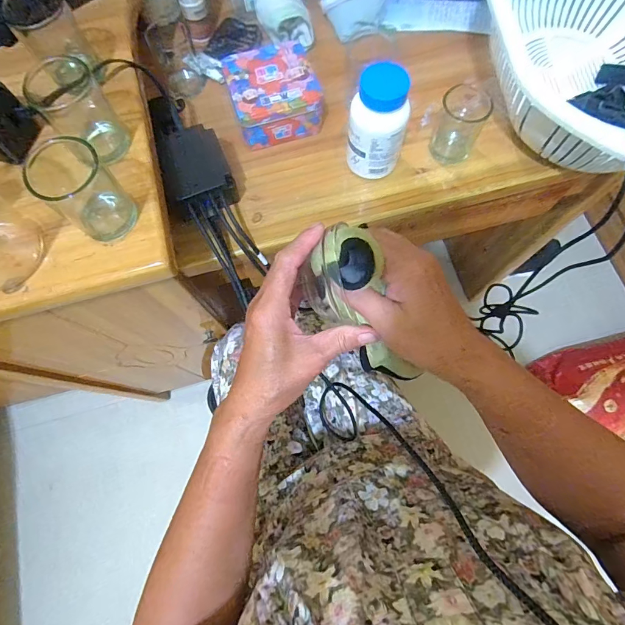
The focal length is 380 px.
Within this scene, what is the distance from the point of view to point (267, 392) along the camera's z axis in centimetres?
28.4

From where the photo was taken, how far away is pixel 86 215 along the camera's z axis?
0.31m

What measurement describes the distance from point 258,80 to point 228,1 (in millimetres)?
200

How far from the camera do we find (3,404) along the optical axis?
1013mm

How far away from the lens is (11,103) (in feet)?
1.06

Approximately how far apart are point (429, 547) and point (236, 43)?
61.6 cm

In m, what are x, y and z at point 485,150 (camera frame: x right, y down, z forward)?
(0.209, -0.195, 0.455)

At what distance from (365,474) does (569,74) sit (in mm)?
543

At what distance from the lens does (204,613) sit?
0.939 ft

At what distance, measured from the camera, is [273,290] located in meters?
0.28

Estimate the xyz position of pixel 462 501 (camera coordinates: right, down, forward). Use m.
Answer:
(0.135, 0.170, 0.339)

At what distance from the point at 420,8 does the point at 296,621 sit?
2.310 ft

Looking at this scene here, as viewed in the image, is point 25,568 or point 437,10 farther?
point 25,568

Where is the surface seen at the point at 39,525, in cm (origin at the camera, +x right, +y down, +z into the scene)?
(-68.3, 53.3, 94.3)

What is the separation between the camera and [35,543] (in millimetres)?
937

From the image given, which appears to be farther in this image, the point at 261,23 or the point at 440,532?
the point at 261,23

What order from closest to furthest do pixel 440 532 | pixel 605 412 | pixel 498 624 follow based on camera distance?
pixel 498 624
pixel 440 532
pixel 605 412

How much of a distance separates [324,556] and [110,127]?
419 millimetres

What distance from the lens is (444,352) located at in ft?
0.87

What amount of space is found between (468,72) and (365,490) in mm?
524

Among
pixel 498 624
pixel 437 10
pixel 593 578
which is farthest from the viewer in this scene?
pixel 437 10

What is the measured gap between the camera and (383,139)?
0.39 meters

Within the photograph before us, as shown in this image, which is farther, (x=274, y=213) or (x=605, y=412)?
(x=605, y=412)
